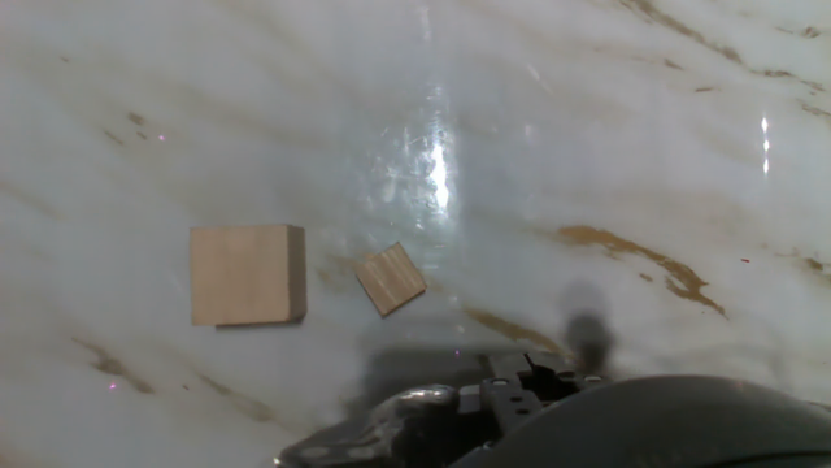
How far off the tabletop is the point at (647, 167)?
The point at (647, 167) is 0.000 meters above the tabletop.

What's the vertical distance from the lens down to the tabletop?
The camera is 0.350 meters above the tabletop.

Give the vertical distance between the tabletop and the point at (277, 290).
Relative to the tabletop, the height of the point at (277, 290) is 0.047 meters.

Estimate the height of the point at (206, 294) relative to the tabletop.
The point at (206, 294) is 0.047 meters above the tabletop.

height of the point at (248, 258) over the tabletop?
The point at (248, 258) is 0.047 meters above the tabletop.

